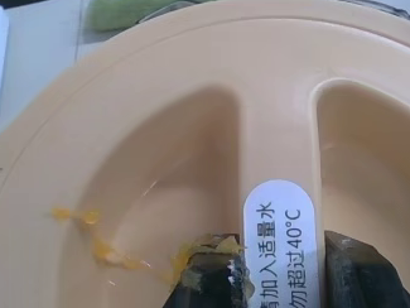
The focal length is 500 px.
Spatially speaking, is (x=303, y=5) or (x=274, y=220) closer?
(x=274, y=220)

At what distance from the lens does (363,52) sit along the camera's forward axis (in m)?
0.118

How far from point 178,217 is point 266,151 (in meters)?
0.028

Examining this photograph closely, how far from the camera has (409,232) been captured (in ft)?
0.362

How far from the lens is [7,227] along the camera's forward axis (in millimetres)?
102

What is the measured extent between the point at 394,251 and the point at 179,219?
0.050m

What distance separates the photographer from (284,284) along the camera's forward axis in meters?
0.085

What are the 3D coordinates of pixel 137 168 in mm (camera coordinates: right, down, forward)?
(-16, 4, 116)

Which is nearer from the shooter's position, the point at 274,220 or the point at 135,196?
the point at 274,220

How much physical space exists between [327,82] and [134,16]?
1.607 feet

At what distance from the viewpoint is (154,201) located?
0.386ft

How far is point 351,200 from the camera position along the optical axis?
117mm

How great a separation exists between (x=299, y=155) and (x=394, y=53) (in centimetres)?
4.0

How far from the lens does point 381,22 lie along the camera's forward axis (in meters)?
0.123

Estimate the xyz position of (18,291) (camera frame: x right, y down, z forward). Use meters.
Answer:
(-0.036, 0.027, 0.096)

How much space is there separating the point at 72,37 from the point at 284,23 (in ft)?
1.647

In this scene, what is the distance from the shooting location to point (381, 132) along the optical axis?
0.376ft

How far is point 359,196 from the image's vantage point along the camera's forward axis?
4.62 inches

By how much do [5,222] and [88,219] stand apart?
17 mm

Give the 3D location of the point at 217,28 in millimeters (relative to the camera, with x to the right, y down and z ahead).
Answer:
(3, -30, 123)
